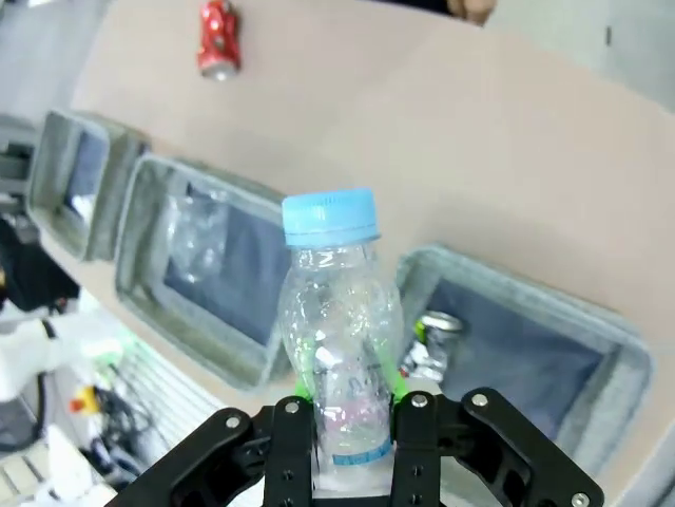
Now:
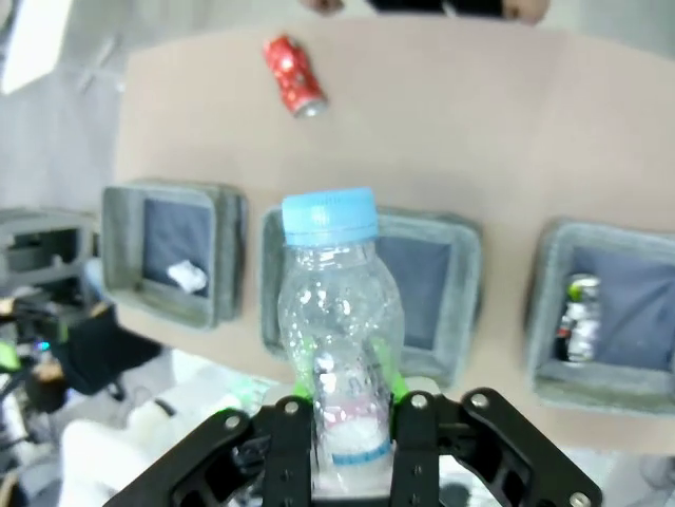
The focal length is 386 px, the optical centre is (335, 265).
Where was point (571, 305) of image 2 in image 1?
[416, 345]
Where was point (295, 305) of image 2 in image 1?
moved
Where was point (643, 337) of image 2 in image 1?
hidden
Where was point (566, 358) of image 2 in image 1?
hidden
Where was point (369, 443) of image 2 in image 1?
moved
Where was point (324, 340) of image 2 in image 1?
moved
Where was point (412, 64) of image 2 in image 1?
[327, 45]
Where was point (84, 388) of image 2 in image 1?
[21, 303]
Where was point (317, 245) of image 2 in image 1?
moved
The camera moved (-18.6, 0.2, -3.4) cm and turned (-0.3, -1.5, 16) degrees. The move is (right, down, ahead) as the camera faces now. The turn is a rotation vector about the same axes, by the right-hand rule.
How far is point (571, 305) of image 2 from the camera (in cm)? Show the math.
Match in image 1: (416, 345)
Lens distortion: too large to triangulate
Depth by eye ≈ 42.3 cm
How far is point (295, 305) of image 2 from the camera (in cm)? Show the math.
Match in image 1: it moved, so can't triangulate
Depth by eye ≈ 11.2 cm
